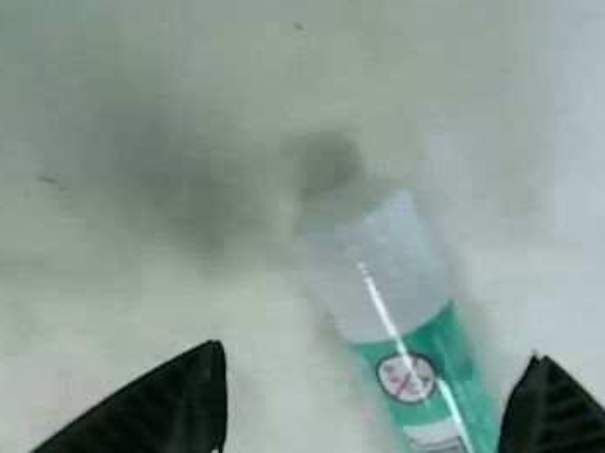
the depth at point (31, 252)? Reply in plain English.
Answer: From the viewpoint of this photo, point (31, 252) is 144mm away.
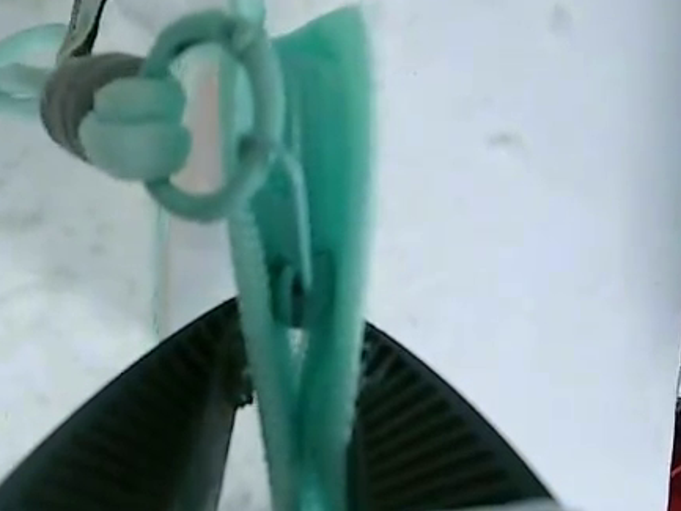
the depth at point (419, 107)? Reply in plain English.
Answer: From the viewpoint of this photo, point (419, 107) is 331mm away.
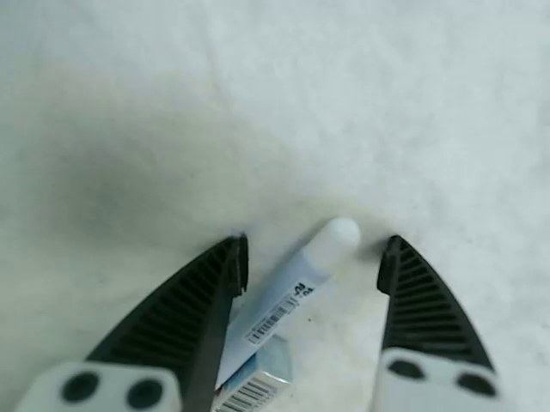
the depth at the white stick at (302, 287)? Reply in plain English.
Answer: From the viewpoint of this photo, the white stick at (302, 287) is 131mm away.
